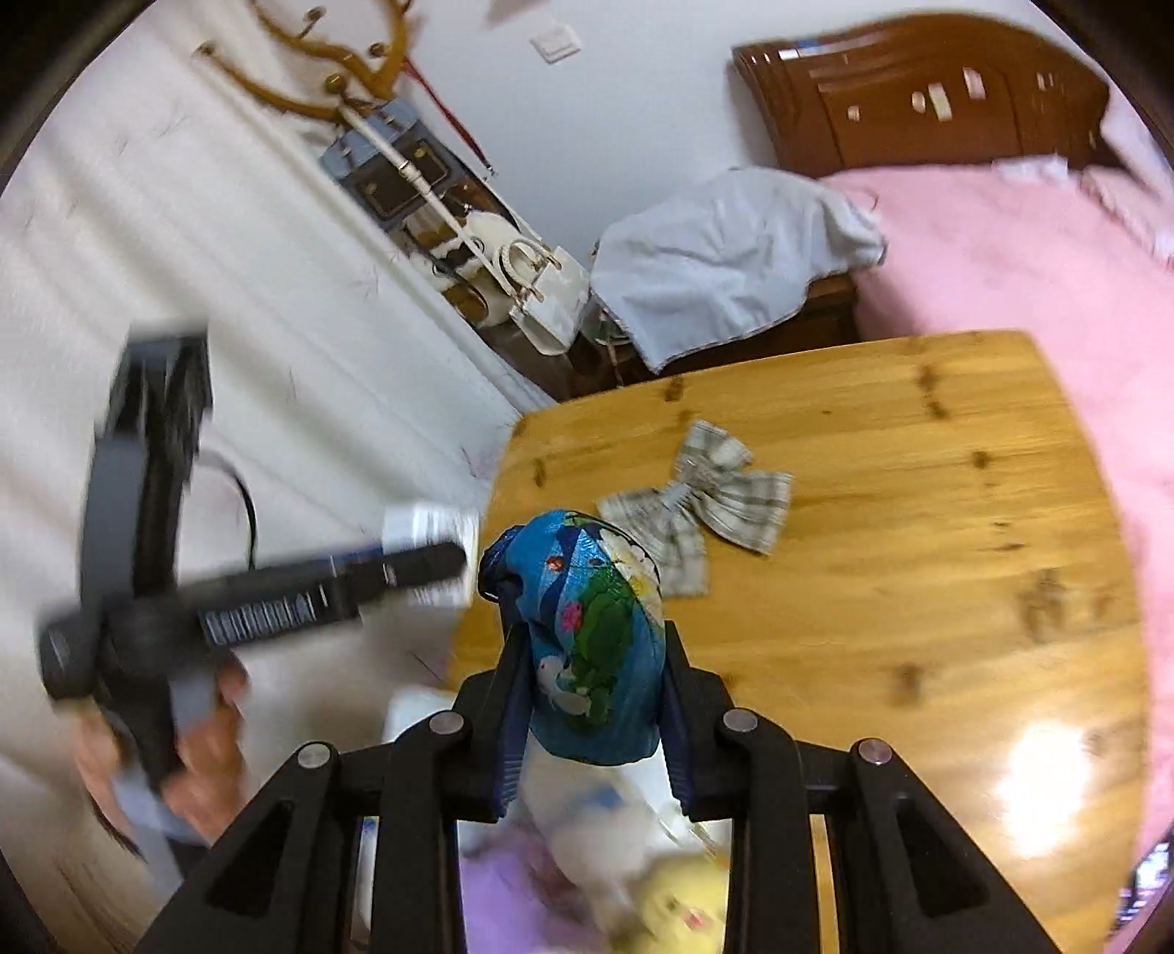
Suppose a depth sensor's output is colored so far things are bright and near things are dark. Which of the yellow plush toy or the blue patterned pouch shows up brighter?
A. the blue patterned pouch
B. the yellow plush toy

B. the yellow plush toy

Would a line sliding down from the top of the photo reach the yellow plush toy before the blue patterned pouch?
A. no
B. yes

A. no

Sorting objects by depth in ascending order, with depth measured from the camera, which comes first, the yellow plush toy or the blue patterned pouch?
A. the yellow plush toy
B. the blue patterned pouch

B. the blue patterned pouch

